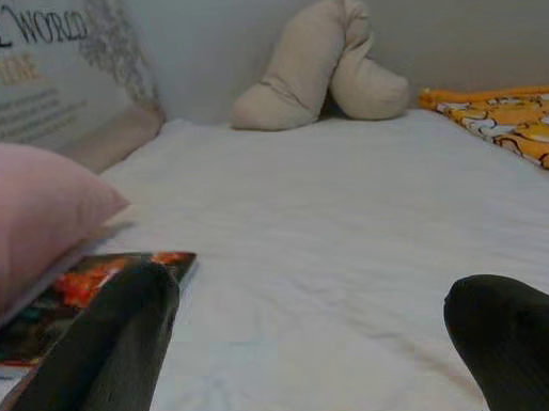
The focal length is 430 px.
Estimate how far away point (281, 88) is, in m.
1.08
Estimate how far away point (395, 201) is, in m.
0.62
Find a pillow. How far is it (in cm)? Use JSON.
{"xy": [288, 100], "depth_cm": 107.7}
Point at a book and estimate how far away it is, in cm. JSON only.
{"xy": [17, 347], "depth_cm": 35.6}
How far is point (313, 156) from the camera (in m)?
0.86
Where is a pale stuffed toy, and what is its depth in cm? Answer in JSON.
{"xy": [324, 47], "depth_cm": 105.5}
